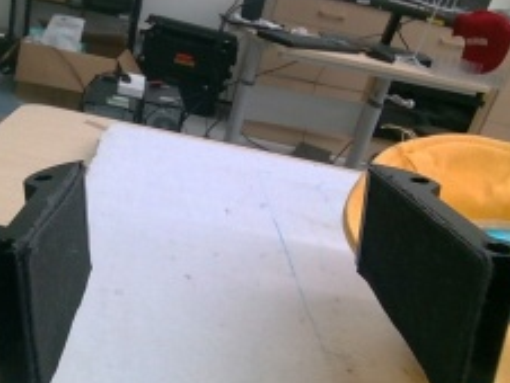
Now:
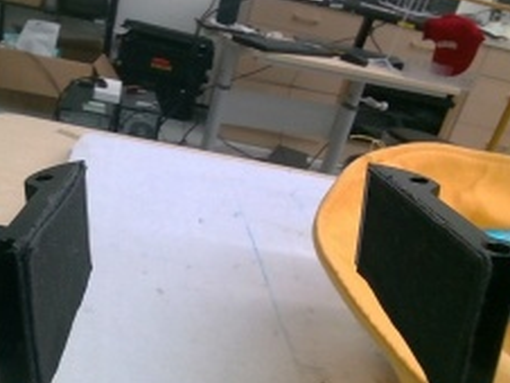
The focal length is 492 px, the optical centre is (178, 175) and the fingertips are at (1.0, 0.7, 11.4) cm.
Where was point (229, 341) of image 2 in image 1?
[256, 326]
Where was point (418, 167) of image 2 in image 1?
[446, 159]
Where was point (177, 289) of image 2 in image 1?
[205, 275]
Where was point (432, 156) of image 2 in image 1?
[464, 147]
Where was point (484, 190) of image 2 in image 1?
out of view
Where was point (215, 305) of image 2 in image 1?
[242, 291]
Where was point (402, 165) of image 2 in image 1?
[431, 157]
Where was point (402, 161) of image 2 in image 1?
[433, 151]
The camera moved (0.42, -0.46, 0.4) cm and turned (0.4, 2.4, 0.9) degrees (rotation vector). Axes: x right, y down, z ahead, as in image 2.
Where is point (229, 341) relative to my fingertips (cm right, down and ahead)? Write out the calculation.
Match in image 1: (256, 326)
Lens distortion: small
Corrected for the turn = (256, 326) rotated by (-0.4, -2.4, -0.9) degrees = (238, 328)
Disparity in y = 328 - 341 = -13 px
Pixels from centre = 328 - 175 = 153 px
Depth = (focal length × move down - pixels from centre × move ahead) / disparity = (492 × (-0.46) - 153 × 0.4) / (-13) = (-226.32 - 61.2) / (-13) = -287.52 / (-13) = 22.1 cm
Right of the camera = (x - centre x) × depth / focal length = (229 - 178) × 22.1 / 492 = 2.3 cm
Down from the camera = (y - centre y) × depth / focal length = (341 - 175) × 22.1 / 492 = 7.5 cm
From the fingertips = (right, down, depth) - fingertips = (2.3, 7.5, 22.1) - (1.0, 0.7, 11.4) = (1.3, 6.8, 10.7) cm
Is that point where the fingertips would close? no
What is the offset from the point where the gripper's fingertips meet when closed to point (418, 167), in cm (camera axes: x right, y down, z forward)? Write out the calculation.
Match in image 1: (446, 159)
Lens distortion: small
Corrected for the turn = (446, 159) rotated by (-0.4, -2.4, -0.9) degrees = (420, 159)
Disparity in y = 159 - 167 = -8 px, too small to triangulate
Estimated depth ≈ 23.7 cm
Right of the camera = (x - centre x) × depth / focal length = (418 - 178) × 23.7 / 492 = 11.6 cm
Down from the camera = (y - centre y) × depth / focal length = (167 - 175) × 23.7 / 492 = -0.4 cm
From the fingertips = (right, down, depth) - fingertips = (11.6, -0.4, 23.7) - (1.0, 0.7, 11.4) = (10.6, -1.1, 12.3) cm
Is that point where the fingertips would close? no
